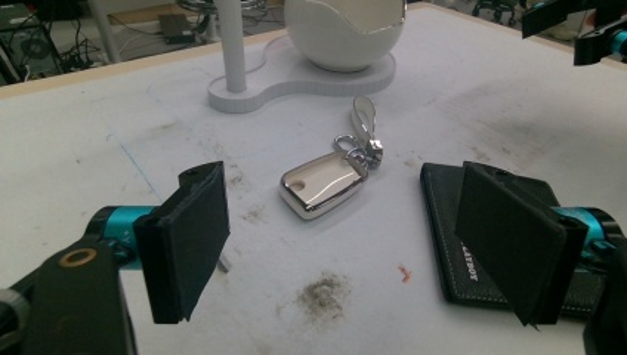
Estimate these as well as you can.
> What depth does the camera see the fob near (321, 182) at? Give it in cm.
24 cm.
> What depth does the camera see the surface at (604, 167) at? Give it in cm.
31 cm.
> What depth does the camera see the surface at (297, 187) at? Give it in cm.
24 cm.
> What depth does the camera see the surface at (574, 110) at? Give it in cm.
39 cm.
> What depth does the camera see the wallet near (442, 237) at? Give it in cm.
21 cm.
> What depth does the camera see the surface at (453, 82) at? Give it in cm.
42 cm.
